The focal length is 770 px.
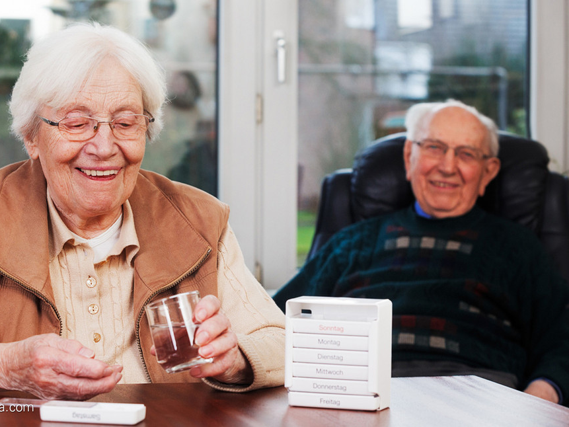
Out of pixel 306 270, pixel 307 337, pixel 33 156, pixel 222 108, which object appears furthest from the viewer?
pixel 222 108

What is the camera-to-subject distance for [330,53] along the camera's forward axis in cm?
310

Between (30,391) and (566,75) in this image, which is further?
(566,75)

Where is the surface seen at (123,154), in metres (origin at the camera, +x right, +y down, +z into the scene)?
(-0.33, -0.12, 1.58)

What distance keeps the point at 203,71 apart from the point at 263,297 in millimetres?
1623

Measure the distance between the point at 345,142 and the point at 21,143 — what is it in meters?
1.26

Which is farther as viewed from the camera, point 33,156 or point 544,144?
point 544,144

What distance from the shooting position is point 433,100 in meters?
3.22

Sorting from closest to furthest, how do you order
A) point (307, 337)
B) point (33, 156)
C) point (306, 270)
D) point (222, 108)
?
point (307, 337), point (33, 156), point (306, 270), point (222, 108)

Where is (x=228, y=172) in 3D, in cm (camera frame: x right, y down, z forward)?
(-22, -16, 302)

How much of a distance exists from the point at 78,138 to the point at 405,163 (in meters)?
1.38

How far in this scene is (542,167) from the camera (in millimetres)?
2576

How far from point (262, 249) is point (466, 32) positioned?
124 cm

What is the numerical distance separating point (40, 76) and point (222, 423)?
83cm

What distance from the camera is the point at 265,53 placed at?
3.01m

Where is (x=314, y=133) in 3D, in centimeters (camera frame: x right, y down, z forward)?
(12, -32, 311)

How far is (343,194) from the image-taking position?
8.80 ft

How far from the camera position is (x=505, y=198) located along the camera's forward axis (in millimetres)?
2572

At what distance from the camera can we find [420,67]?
10.5ft

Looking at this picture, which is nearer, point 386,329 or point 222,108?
point 386,329

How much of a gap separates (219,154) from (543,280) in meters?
1.31

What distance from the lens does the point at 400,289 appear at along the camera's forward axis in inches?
92.6

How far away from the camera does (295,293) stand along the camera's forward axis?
246 cm
